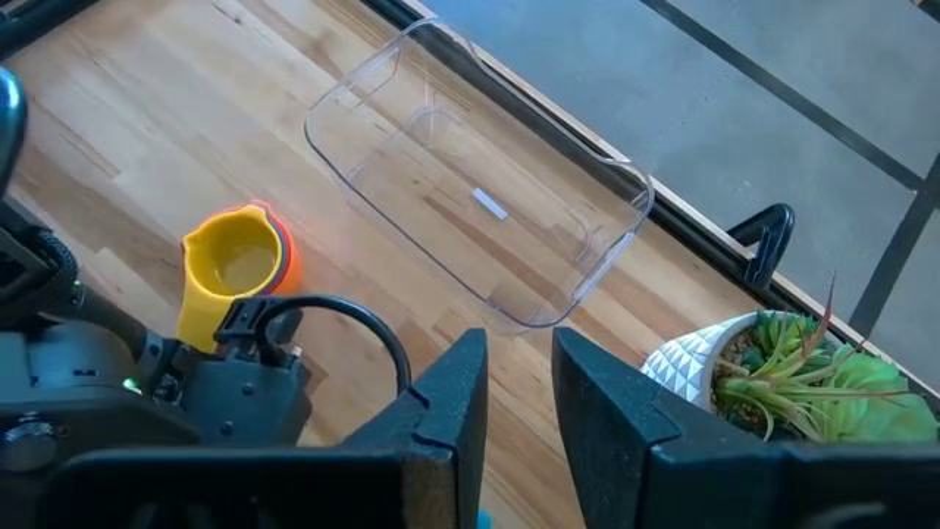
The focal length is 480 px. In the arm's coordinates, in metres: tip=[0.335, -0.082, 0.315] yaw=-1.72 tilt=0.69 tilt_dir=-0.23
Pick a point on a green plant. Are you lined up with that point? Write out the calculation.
Green plant: pixel (830, 390)
Where the gripper would land if it went straight down: (465, 406)
Gap right in the image ≈ 0.211 m
Gap up in the image ≈ 0.004 m
Image right, in the arm's axes = (cos(yaw), sin(yaw)) = (cos(-1.72), sin(-1.72)) = (-0.149, -0.989)
Image up, in the arm's axes = (-sin(yaw), cos(yaw)) = (0.989, -0.149)
Move = gap right × image right + gap up × image up = 0.211 × (-0.149, -0.989) + 0.004 × (0.989, -0.149) = (-0.027, -0.209) m
Target = tip + move = (0.335, -0.082) + (-0.027, -0.209) = (0.308, -0.291) m
Length of the move = √((-0.027)² + (-0.209)²) = 0.211 m
Lined up (within 0.02 m)? 0.211 ≥ 0.02, so no
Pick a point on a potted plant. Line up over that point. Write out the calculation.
Potted plant: pixel (761, 369)
Where the gripper would land if it went straight down: (465, 406)
Gap right in the image ≈ 0.187 m
Gap up in the image ≈ 0.019 m
Image right, in the arm's axes = (cos(yaw), sin(yaw)) = (cos(-1.72), sin(-1.72)) = (-0.149, -0.989)
Image up, in the arm's axes = (-sin(yaw), cos(yaw)) = (0.989, -0.149)
Move = gap right × image right + gap up × image up = 0.187 × (-0.149, -0.989) + 0.019 × (0.989, -0.149) = (-0.009, -0.188) m
Target = tip + move = (0.335, -0.082) + (-0.009, -0.188) = (0.326, -0.270) m
Length of the move = √((-0.009)² + (-0.188)²) = 0.188 m
Lined up before moving (within 0.02 m)? 0.188 ≥ 0.02, so no
